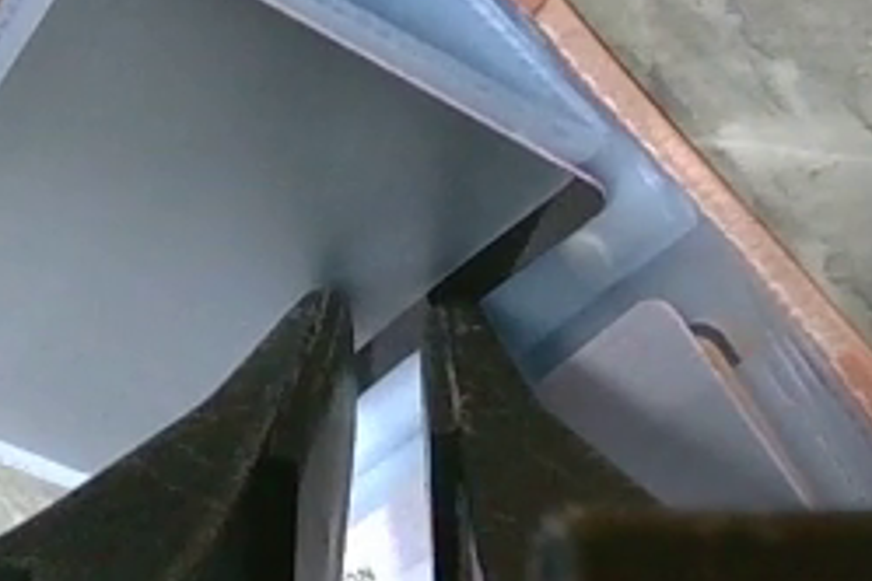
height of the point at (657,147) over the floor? 0.0 centimetres
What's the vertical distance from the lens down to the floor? 11.3 centimetres
